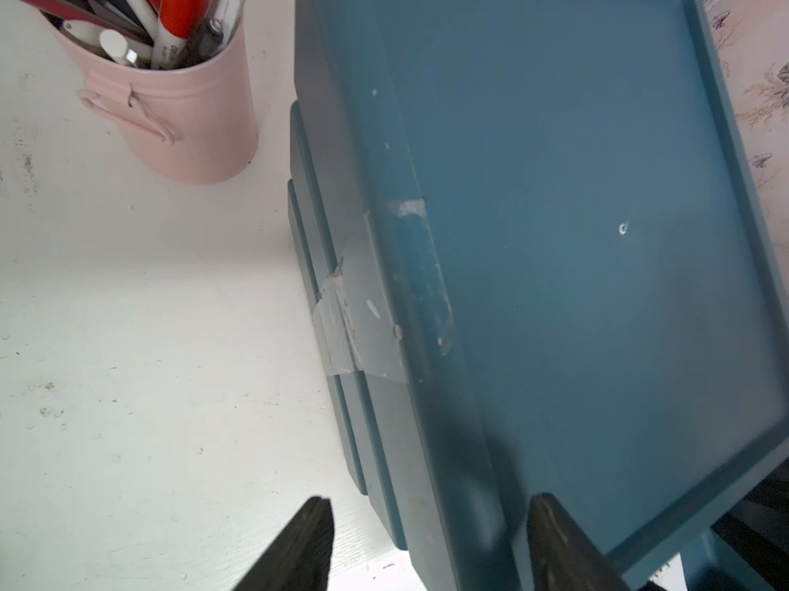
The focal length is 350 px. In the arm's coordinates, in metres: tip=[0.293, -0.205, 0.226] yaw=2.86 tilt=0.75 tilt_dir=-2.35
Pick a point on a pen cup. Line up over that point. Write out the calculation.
Pen cup: at (182, 114)
Where the gripper would land: (433, 510)
Offset right in the image ≈ -0.101 m
Offset up in the image ≈ 0.175 m
Image right, in the arm's axes = (cos(yaw), sin(yaw)) = (cos(2.86), sin(2.86)) = (-0.961, 0.278)
Image up, in the arm's axes = (-sin(yaw), cos(yaw)) = (-0.278, -0.961)
Move = offset right × image right + offset up × image up = -0.101 × (-0.961, 0.278) + 0.175 × (-0.278, -0.961) = (0.048, -0.196) m
Goal = tip + move = (0.293, -0.205) + (0.048, -0.196) = (0.341, -0.401) m
Distance to move = √(0.048² + (-0.196)²) = 0.202 m
Lined up to begin with (within 0.02 m)? 0.202 ≥ 0.02, so no
